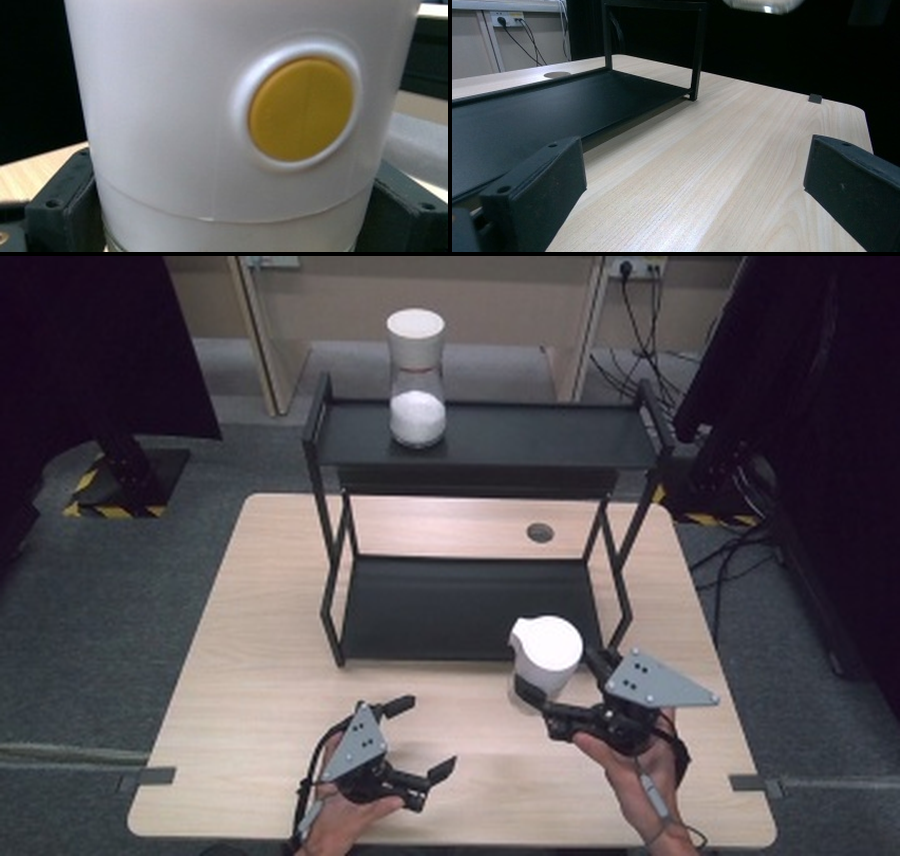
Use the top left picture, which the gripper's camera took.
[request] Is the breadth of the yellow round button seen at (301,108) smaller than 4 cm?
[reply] yes
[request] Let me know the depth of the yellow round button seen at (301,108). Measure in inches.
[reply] It's about 2.1 in away.
